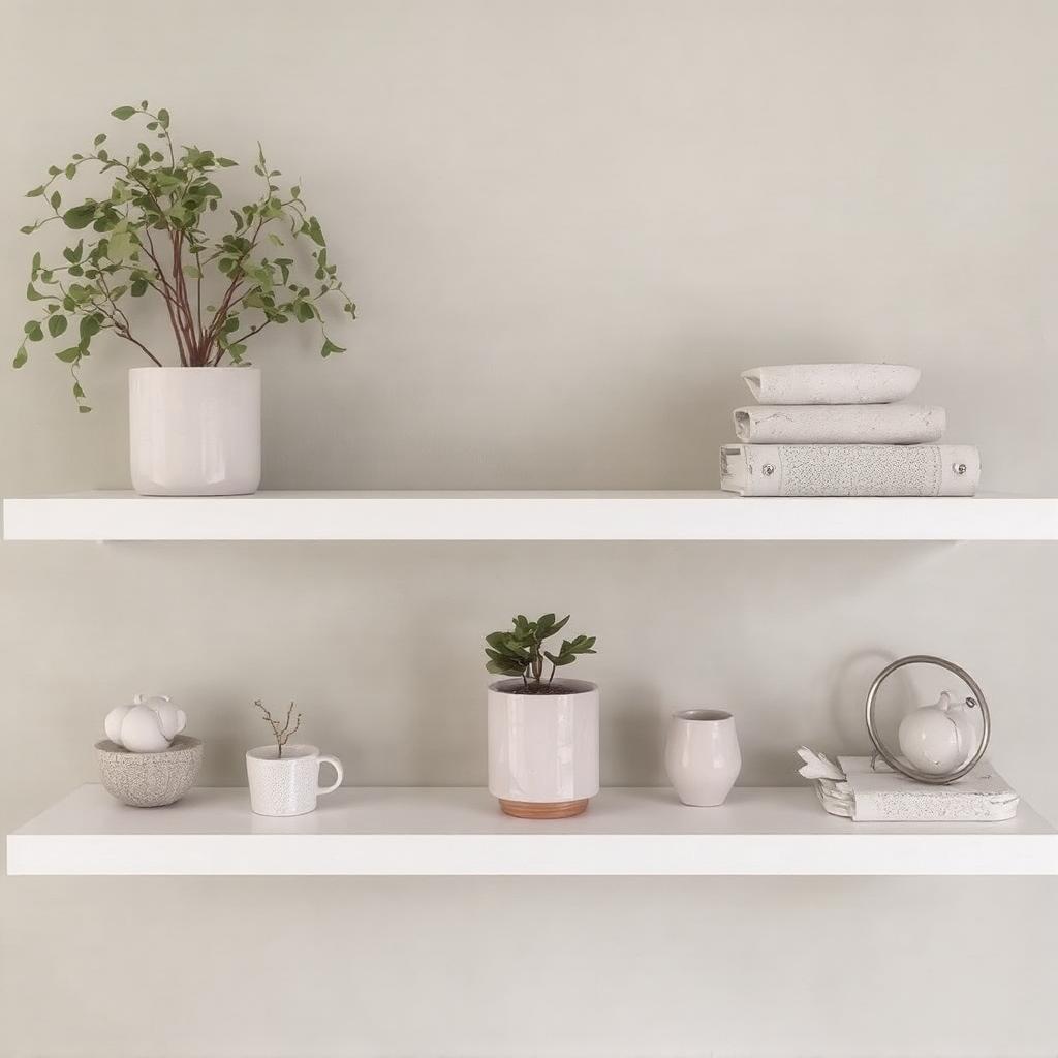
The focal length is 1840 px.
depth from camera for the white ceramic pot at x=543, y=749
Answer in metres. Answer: 1.695m
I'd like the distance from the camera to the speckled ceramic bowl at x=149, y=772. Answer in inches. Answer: 67.7in
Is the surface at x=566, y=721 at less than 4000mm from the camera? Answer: Yes
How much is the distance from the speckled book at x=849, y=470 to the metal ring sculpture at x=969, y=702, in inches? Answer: 11.2in
